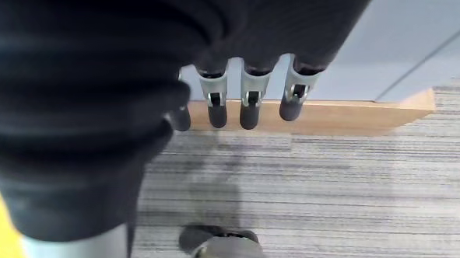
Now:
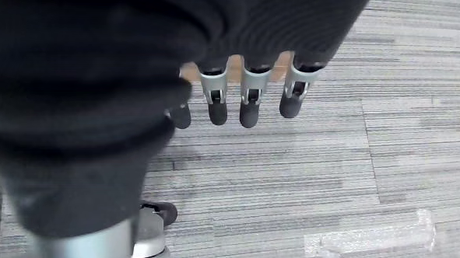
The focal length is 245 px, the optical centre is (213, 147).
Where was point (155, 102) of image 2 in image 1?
on the gripper
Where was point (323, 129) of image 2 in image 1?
[429, 195]
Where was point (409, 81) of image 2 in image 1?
out of view
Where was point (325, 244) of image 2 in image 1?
out of view
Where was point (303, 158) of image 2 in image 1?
[404, 227]
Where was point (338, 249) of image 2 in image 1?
out of view
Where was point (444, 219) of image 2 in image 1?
out of view
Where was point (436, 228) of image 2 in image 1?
out of view
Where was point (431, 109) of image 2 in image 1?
out of view
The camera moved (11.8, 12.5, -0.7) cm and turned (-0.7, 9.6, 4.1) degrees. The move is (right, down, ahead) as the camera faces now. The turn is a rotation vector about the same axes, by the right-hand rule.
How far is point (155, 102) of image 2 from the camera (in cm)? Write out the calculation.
Match in image 1: it moves with the camera, so can't triangulate
Depth ≈ 6.1 cm
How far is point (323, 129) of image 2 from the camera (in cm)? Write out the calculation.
Match in image 1: (429, 195)
Lens distortion: small
With the camera's turn undone = (429, 195) rotated by (0.7, -9.6, -4.1) degrees = (367, 174)
Parallax in y = 174 - 129 = 45 px
Pixels from centre = 174 - 147 = 27 px
Depth = (focal length × move down - pixels from centre × move ahead) / parallax = (245 × 12.5 - 27 × (-0.7)) / 45 = (3062.5 - (-18.9)) / 45 = 3081.4 / 45 = 68.5 cm
